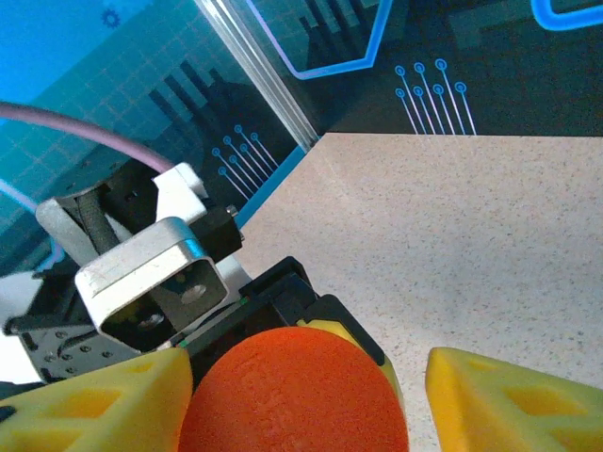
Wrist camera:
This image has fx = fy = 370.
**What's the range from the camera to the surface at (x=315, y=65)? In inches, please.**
Approx. 27.6 inches

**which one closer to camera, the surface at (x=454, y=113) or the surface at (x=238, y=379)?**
The surface at (x=238, y=379)

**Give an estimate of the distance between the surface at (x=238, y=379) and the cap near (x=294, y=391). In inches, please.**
Approx. 0.5 inches

